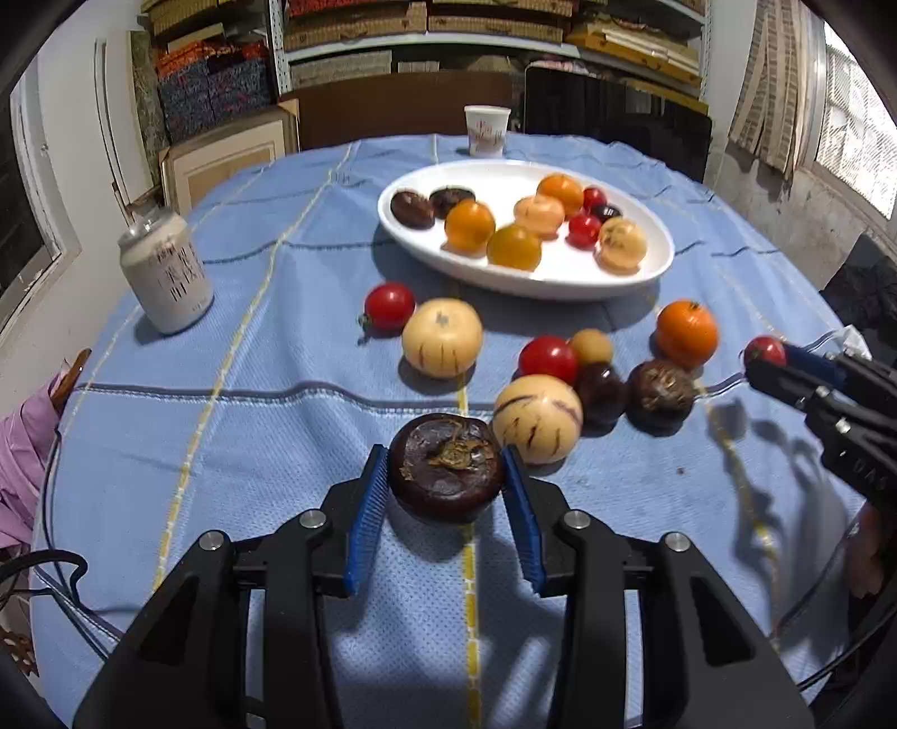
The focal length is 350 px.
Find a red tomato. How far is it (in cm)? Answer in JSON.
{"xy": [546, 355], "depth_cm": 16.3}
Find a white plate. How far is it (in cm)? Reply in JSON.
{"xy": [477, 175], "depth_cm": 33.6}
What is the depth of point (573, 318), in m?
0.22
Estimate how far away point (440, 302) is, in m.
0.18
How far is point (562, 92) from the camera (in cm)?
221.3
